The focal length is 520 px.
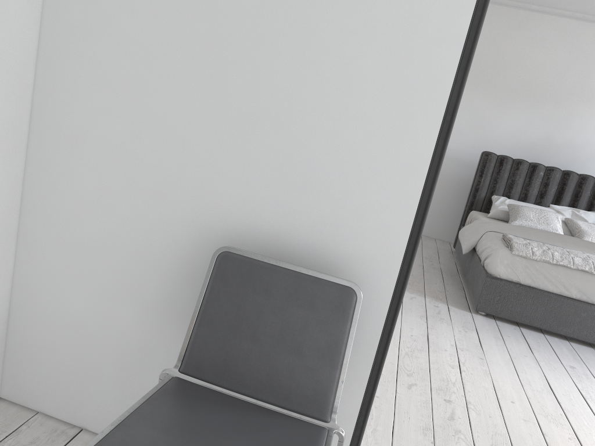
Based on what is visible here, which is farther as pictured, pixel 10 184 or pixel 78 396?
pixel 78 396

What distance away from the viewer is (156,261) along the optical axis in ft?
5.17

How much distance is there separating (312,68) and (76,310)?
1071 millimetres

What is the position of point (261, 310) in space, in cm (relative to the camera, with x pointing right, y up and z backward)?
(-9, -24, -137)

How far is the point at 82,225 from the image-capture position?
5.28 ft

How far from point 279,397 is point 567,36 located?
5779 mm

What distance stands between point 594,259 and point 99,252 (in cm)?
351

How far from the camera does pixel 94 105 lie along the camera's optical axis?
1533 mm

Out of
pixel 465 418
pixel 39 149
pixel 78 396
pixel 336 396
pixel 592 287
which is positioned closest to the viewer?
pixel 336 396

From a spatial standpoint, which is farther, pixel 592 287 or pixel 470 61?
pixel 592 287

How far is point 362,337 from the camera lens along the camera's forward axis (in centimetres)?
147

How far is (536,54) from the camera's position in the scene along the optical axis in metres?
5.72

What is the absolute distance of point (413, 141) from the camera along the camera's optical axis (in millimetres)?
1349

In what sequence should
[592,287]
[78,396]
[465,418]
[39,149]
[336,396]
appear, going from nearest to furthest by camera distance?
[336,396] < [39,149] < [78,396] < [465,418] < [592,287]

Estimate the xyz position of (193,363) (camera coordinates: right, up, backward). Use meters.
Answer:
(-0.28, -0.38, -1.39)

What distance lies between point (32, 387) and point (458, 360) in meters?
2.20

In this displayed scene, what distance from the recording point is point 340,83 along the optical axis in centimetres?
136

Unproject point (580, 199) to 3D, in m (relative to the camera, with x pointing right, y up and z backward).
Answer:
(2.96, 0.23, -5.40)

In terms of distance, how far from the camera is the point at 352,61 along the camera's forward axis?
53.1 inches

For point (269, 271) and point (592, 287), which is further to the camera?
point (592, 287)

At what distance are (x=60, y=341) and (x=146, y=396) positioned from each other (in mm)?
610

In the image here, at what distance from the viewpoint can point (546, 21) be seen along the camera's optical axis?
5.64 m

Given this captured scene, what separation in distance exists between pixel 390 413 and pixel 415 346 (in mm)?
819
